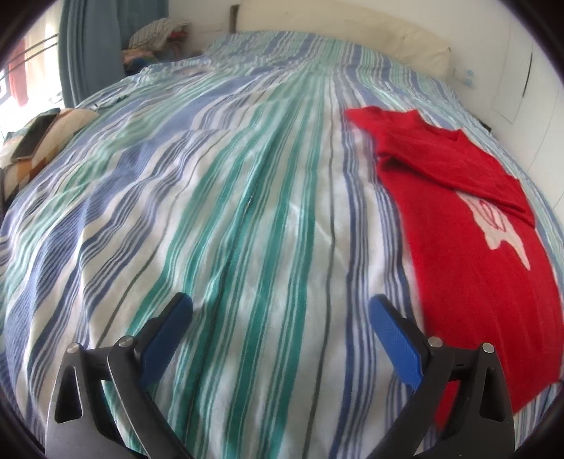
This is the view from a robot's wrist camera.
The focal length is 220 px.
**Okay, the point at (x=396, y=76) versus the point at (x=196, y=133): which one's closer to the camera?**
The point at (x=196, y=133).

**please estimate depth for the point at (x=222, y=333)**
Roughly 96 mm.

**Can you tell if the point at (x=428, y=249) is closer to the camera than the point at (x=276, y=127)? Answer yes or no.**
Yes.

**Range to the point at (x=182, y=139)?**
Roughly 214 mm.

